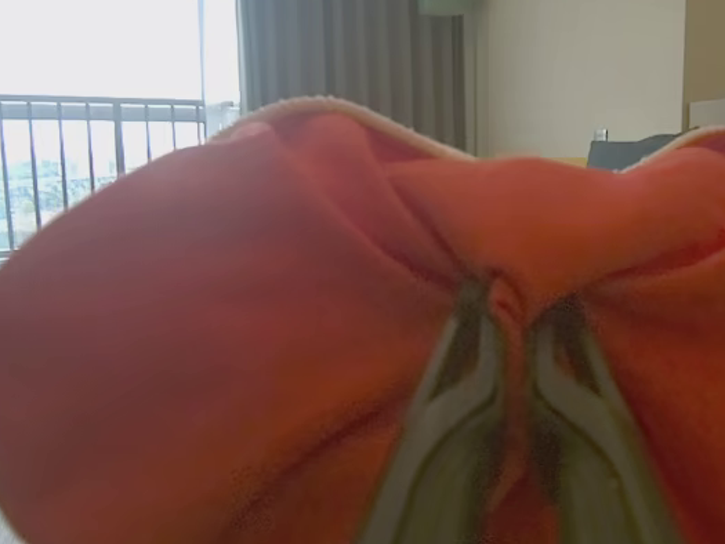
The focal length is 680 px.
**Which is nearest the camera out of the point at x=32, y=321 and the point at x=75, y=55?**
The nearer one is the point at x=32, y=321.

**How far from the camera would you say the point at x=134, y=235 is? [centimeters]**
That's 11 cm.

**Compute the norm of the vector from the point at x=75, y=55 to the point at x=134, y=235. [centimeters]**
349 cm or so.

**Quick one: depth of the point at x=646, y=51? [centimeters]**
It's about 224 cm away.

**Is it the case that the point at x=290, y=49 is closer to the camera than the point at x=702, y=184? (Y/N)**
N

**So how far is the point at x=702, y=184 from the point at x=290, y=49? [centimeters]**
They're about 347 cm apart.

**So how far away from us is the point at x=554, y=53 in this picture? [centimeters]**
The camera is 281 cm from the point at x=554, y=53.

